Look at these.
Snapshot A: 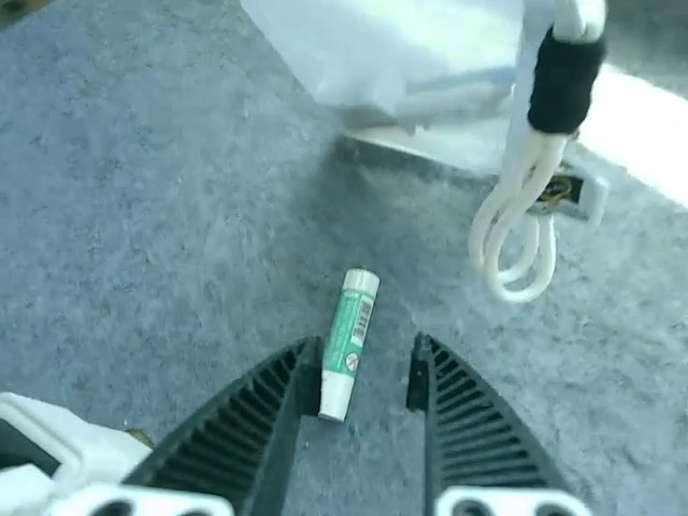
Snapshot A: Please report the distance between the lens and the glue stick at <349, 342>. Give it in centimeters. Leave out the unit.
25.4
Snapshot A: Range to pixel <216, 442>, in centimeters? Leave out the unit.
8.8
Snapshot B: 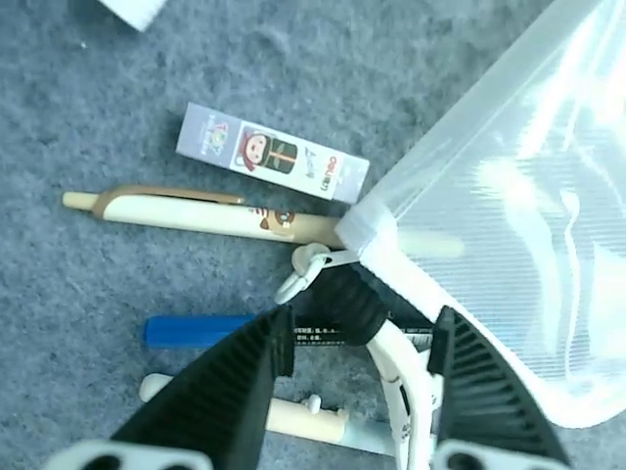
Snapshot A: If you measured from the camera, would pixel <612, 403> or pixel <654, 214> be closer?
pixel <612, 403>
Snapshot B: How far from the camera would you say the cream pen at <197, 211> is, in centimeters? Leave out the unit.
15.2
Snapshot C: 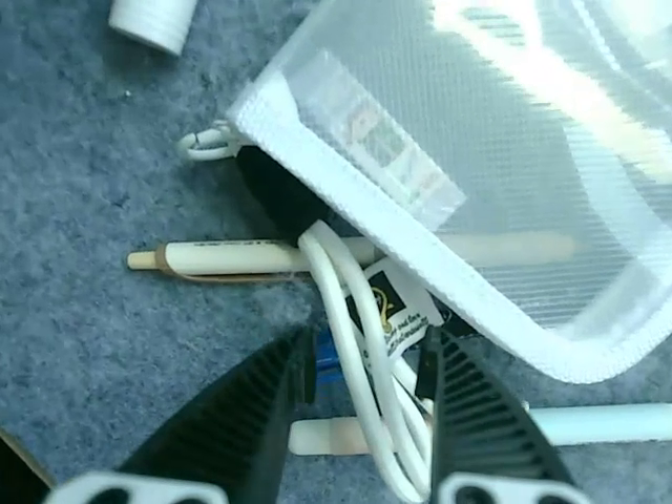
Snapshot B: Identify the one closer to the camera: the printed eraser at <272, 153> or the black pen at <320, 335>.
printed eraser
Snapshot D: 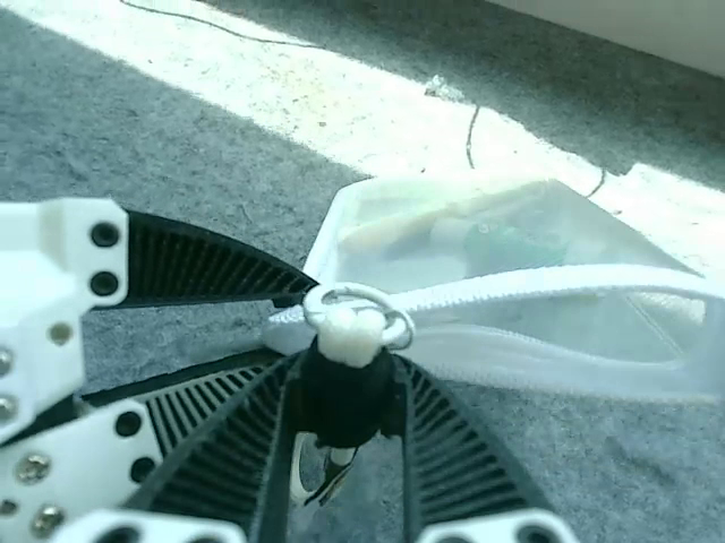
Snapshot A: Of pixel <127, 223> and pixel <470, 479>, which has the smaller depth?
pixel <470, 479>
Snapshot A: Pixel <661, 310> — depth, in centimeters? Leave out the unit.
25.8
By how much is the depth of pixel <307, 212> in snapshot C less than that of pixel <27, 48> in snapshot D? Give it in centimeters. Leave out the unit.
23.8
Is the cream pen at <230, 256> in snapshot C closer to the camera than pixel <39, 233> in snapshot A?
Yes
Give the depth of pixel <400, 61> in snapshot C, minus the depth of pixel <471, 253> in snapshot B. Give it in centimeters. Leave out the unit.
-2.8
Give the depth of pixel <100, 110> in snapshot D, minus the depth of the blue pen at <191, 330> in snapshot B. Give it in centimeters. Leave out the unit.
18.6
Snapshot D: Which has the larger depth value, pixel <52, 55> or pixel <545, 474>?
pixel <52, 55>
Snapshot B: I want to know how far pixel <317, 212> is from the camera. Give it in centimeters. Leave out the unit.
16.4
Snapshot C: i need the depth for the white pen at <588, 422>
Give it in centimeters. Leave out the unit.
15.9
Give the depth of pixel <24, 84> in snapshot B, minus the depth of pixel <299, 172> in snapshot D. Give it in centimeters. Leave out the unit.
-18.7
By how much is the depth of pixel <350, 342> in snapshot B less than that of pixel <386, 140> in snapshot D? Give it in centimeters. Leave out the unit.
18.7
